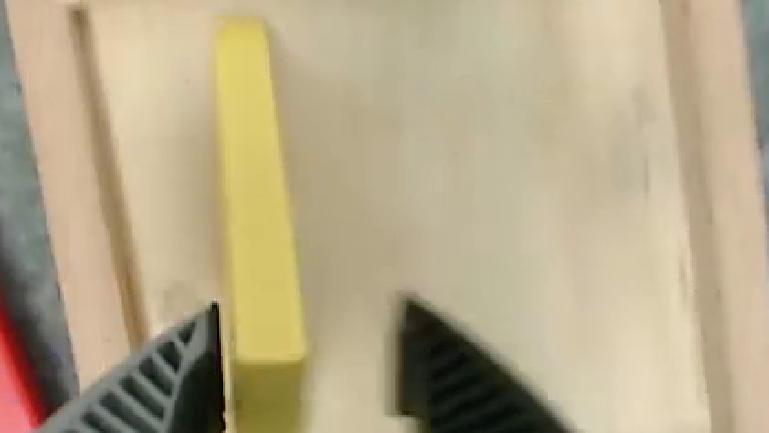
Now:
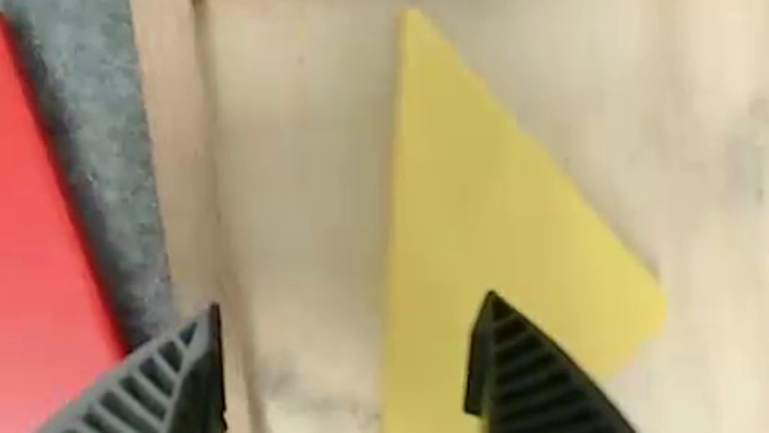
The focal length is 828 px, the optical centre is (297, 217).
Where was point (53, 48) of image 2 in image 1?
out of view
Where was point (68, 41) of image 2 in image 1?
out of view
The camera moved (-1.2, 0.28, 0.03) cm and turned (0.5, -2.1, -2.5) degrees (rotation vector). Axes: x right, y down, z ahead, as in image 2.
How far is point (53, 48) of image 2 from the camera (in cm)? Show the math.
In image 1: out of view, so can't triangulate
Estimated depth ≈ 15.2 cm
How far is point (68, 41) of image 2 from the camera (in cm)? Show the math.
In image 1: out of view, so can't triangulate
Estimated depth ≈ 15.2 cm
